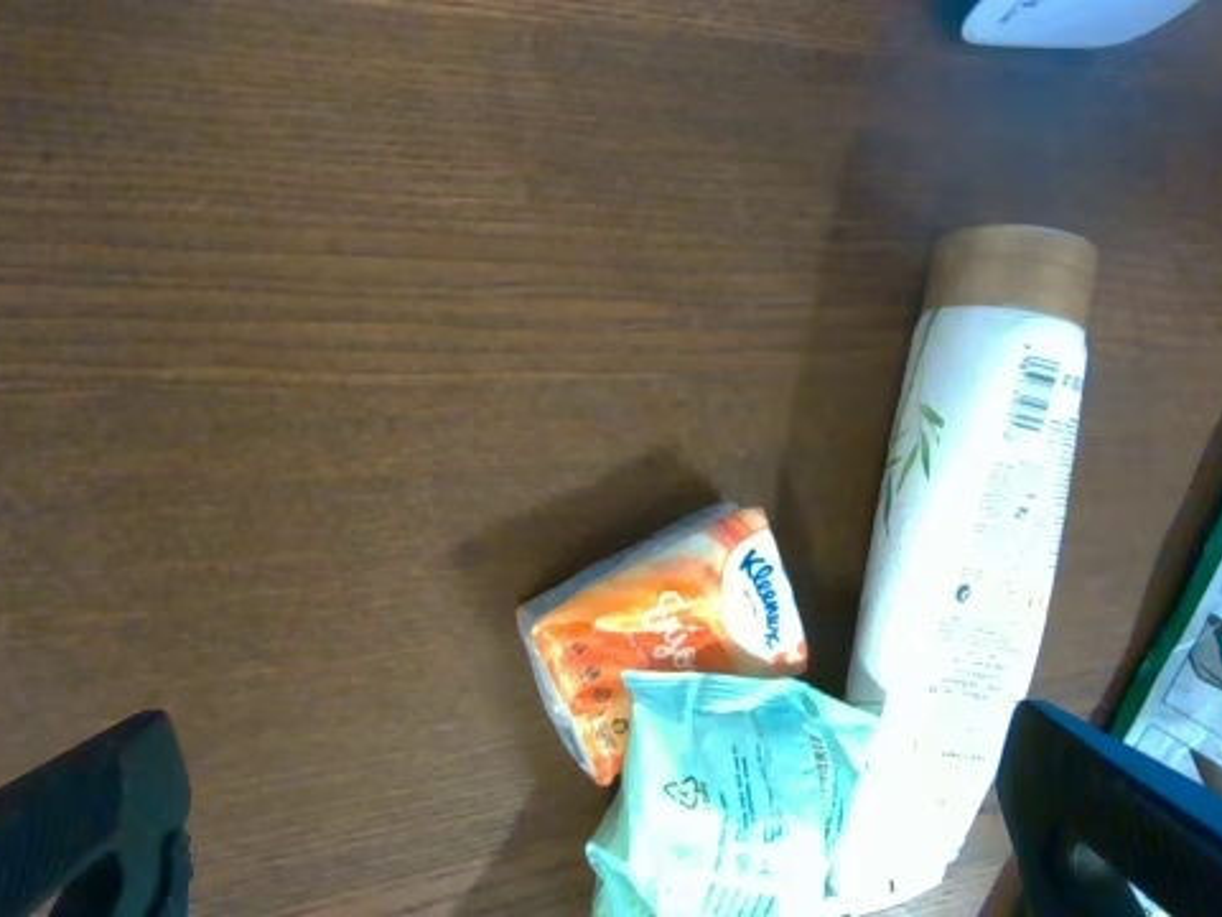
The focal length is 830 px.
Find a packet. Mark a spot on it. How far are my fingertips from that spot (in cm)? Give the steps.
Where the fingertips would meet: pixel (590, 754), depth ≈ 9.5 cm
Packet: pixel (683, 607), depth ≈ 22.6 cm
Forward = object depth - fingertip depth = 22.6 - 9.5 = 13.1 cm
Right of the fingertips ≈ 2.4 cm
Down from the fingertips ≈ 0.6 cm
Total distance = √(forward² + right² + down²) = √(13.1² + 2.4² + 0.6²) = 13.3 cm
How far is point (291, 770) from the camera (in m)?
0.221
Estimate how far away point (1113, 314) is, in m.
0.314
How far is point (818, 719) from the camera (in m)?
0.234
